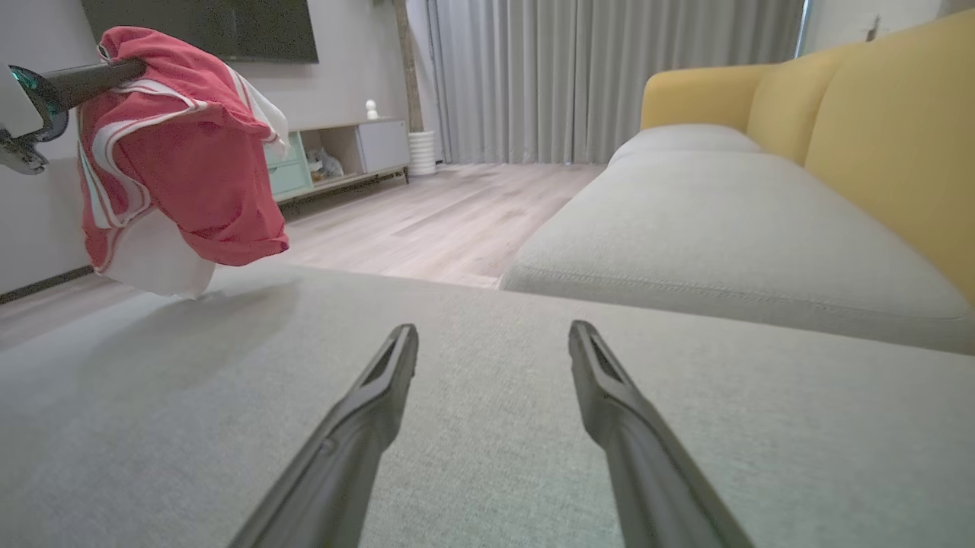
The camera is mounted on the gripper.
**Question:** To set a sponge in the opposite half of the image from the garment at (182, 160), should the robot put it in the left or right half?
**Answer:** right

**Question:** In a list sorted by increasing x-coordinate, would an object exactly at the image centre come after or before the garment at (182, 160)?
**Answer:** after

